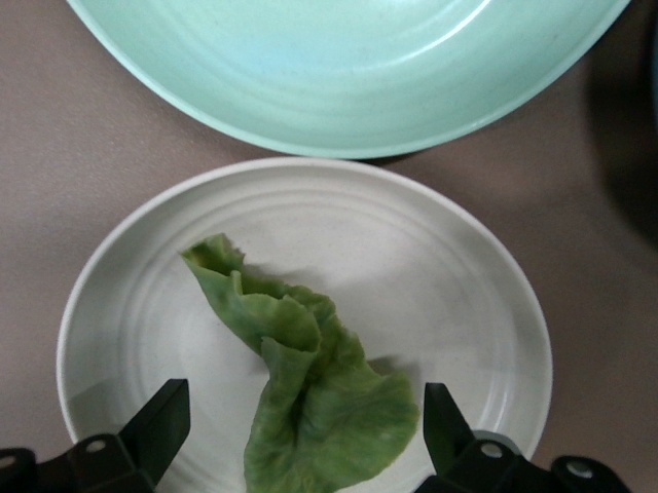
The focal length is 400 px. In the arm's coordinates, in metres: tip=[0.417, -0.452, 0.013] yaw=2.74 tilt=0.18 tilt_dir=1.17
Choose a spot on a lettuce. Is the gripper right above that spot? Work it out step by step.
Lettuce: pixel (302, 390)
Going straight down, the gripper lands at: (307, 401)
Offset right in the image ≈ -0.001 m
Offset up in the image ≈ 0.007 m
Image right, in the arm's axes = (cos(yaw), sin(yaw)) = (cos(2.74), sin(2.74)) = (-0.920, 0.391)
Image up, in the arm's axes = (-sin(yaw), cos(yaw)) = (-0.391, -0.920)
Move = offset right × image right + offset up × image up = -0.001 × (-0.920, 0.391) + 0.007 × (-0.391, -0.920) = (-0.002, -0.007) m
New position = tip + move = (0.417, -0.452) + (-0.002, -0.007) = (0.415, -0.459) m
Distance to move = √((-0.002)² + (-0.007)²) = 0.007 m
Lined up (within 0.02 m)? 0.007 < 0.02, so yes
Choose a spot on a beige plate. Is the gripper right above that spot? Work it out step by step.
Beige plate: pixel (452, 277)
Going straight down, the gripper lands at: (307, 401)
Offset right in the image ≈ 0.060 m
Offset up in the image ≈ 0.049 m
Image right, in the arm's axes = (cos(yaw), sin(yaw)) = (cos(2.74), sin(2.74)) = (-0.920, 0.391)
Image up, in the arm's axes = (-sin(yaw), cos(yaw)) = (-0.391, -0.920)
Move = offset right × image right + offset up × image up = 0.060 × (-0.920, 0.391) + 0.049 × (-0.391, -0.920) = (-0.074, -0.022) m
New position = tip + move = (0.417, -0.452) + (-0.074, -0.022) = (0.343, -0.474) m
Distance to move = √((-0.074)² + (-0.022)²) = 0.077 m
Lined up (within 0.02 m)? 0.077 ≥ 0.02, so no
